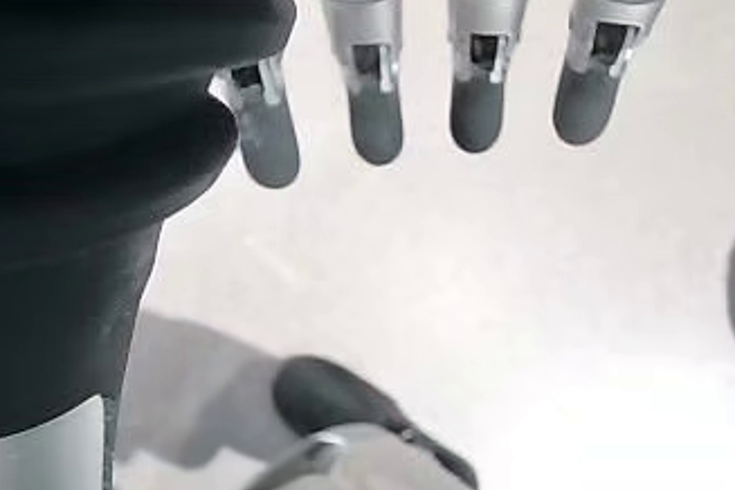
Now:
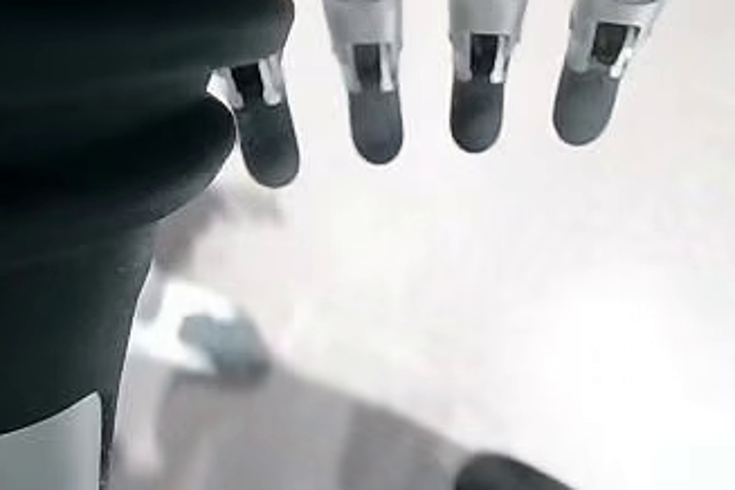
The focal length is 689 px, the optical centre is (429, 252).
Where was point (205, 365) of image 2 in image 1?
hidden
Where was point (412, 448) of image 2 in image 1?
[247, 377]
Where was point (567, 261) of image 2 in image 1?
[411, 203]
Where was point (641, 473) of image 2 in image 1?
[464, 402]
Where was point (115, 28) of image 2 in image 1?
on the gripper
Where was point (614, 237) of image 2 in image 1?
[457, 182]
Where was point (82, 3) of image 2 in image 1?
on the gripper
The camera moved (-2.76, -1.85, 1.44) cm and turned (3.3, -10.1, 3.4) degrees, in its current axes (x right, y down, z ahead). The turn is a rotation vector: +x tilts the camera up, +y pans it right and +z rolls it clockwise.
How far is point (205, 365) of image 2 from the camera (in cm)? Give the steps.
In image 1: hidden, so can't triangulate
Depth by eye ~ 60.8 cm
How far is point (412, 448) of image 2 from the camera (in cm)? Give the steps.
In image 1: (247, 377)
Lens distortion: small
Corrected for the turn = (247, 377) rotated by (-3.3, 10.1, -3.4) degrees = (380, 421)
Shift in x = 380 - 412 = -32 px
Pixels from centre = 380 - 429 = -49 px
Depth = (focal length * move right - pixels from centre * move ahead) / shift = (689 * (-2.76) - (-49) * 1.44) / (-32) = (-1901.64 - (-70.56)) / (-32) = -1831.08 / (-32) = 57.2 cm
